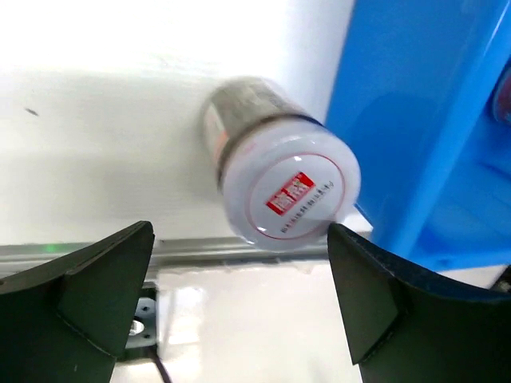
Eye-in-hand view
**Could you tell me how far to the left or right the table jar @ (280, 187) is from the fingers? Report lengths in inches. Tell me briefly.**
For the table jar @ (280, 187): 0.7 in right.

